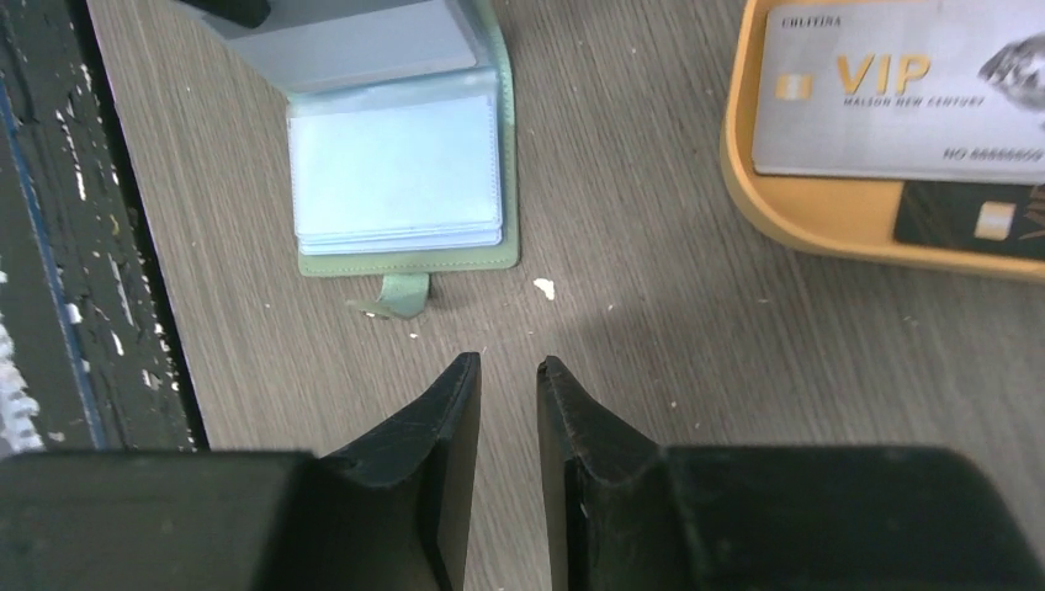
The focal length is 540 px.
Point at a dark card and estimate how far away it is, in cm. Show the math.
Position in the image: (955, 216)
Endpoints: (969, 251), (971, 184)
Size in pixels = √((971 − 969)² + (251 − 184)²) = 67 px
Real size ≈ 2.2 cm
Distance from the camera = focal length × real size / size in pixels = 540 × 2.2 / 67 = 17.7 cm
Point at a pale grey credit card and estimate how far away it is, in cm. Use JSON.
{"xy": [901, 91], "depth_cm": 17.0}
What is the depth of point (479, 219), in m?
0.212
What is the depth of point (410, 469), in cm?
7.0
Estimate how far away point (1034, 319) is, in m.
0.172
